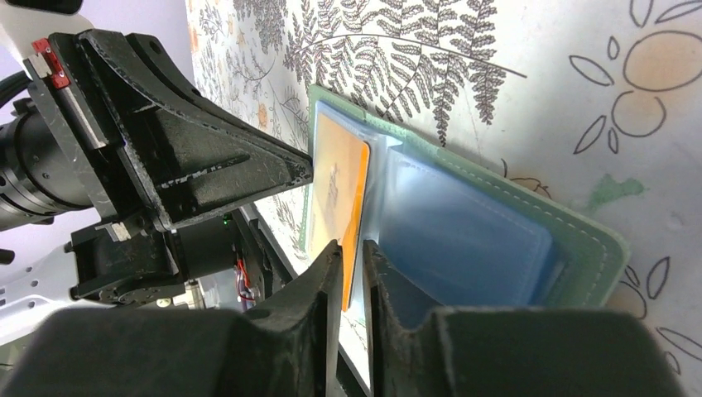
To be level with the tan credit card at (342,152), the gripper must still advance 4.1 cm.
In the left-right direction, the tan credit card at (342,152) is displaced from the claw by 0.5 cm to the left.
